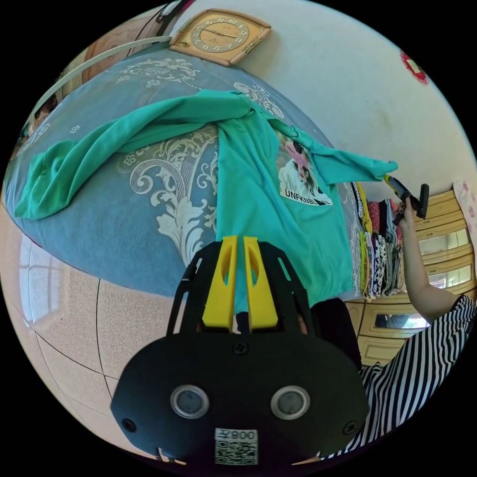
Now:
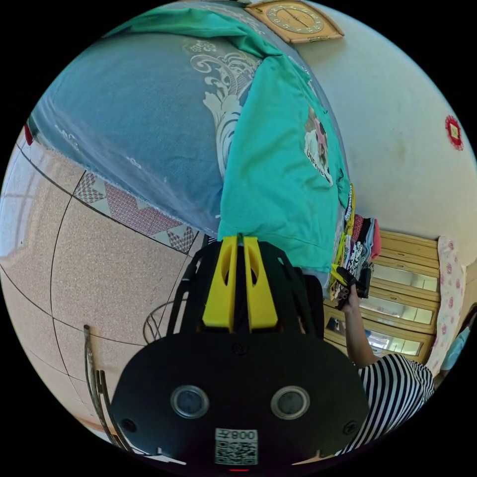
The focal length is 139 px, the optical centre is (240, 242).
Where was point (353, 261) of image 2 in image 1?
[379, 258]
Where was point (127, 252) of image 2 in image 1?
[162, 314]
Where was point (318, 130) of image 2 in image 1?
[294, 154]
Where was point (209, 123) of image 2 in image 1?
[172, 250]
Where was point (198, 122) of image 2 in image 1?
[164, 255]
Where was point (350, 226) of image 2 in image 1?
[366, 221]
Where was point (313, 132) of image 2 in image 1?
[289, 164]
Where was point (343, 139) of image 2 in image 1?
[326, 135]
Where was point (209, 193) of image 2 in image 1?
hidden
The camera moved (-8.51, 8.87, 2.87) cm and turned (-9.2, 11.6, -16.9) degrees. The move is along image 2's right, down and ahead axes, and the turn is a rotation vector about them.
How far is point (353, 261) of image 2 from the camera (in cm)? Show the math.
In image 1: (379, 258)
Lens distortion: too large to triangulate
Depth by eye ≈ 73.9 cm
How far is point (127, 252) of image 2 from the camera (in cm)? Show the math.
In image 1: (162, 314)
Lens distortion: too large to triangulate
Depth by eye ≈ 53.1 cm
